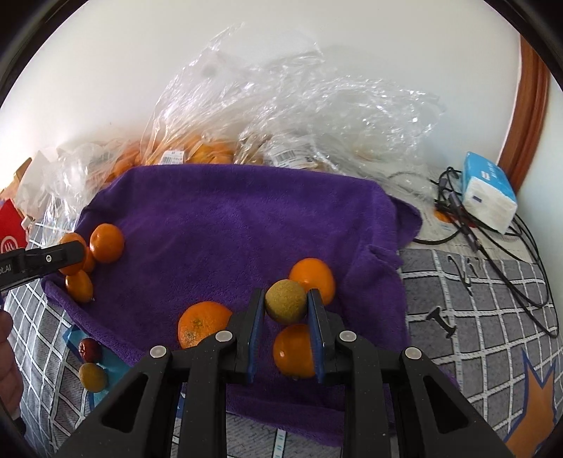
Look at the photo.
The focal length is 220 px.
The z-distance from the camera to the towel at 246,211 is 21.8 cm.
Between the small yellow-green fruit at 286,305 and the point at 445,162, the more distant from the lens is the point at 445,162.
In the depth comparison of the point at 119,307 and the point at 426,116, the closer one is the point at 119,307.
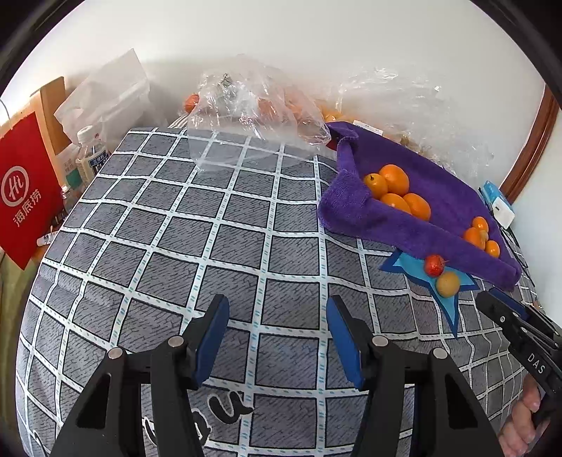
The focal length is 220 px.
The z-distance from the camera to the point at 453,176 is 29.9 cm.
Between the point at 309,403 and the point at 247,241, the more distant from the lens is the point at 247,241.
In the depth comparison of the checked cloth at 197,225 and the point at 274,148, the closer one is the checked cloth at 197,225.
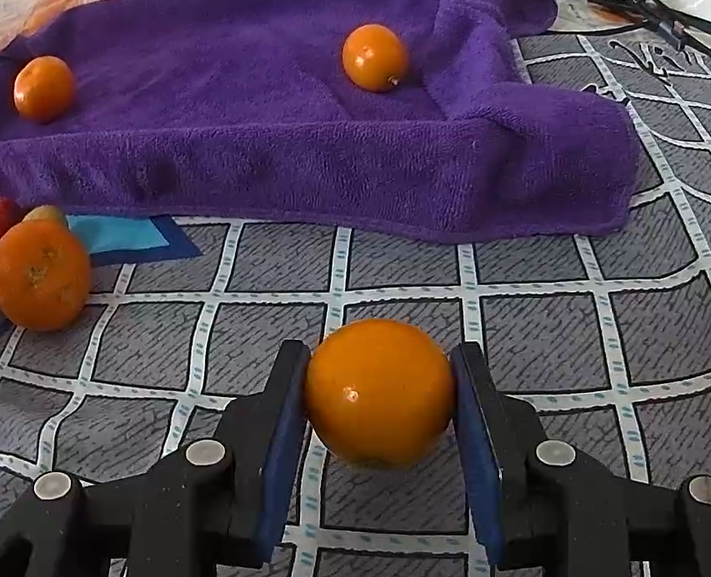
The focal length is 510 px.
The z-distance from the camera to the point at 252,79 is 26.1 cm.
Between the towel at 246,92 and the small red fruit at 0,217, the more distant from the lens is the towel.
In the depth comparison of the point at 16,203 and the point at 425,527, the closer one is the point at 425,527.
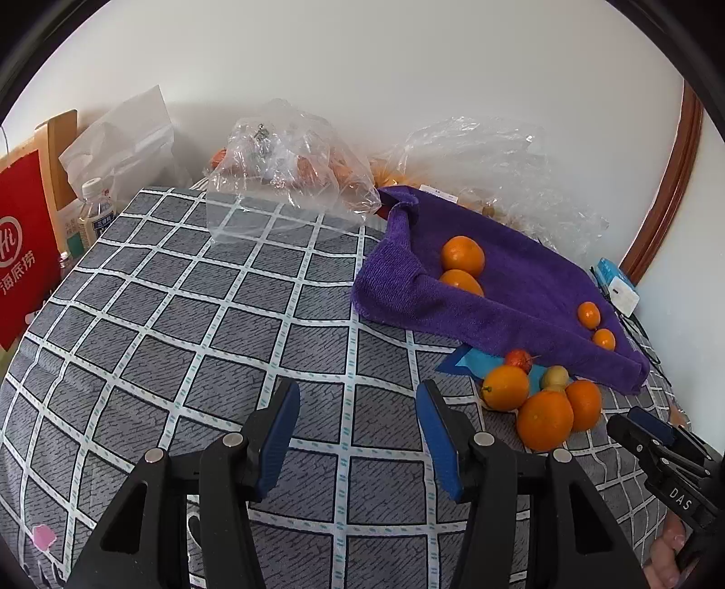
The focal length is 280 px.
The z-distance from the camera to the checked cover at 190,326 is 14.6 cm.
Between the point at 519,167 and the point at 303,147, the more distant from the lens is the point at 519,167.
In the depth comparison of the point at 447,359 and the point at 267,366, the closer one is the point at 267,366.
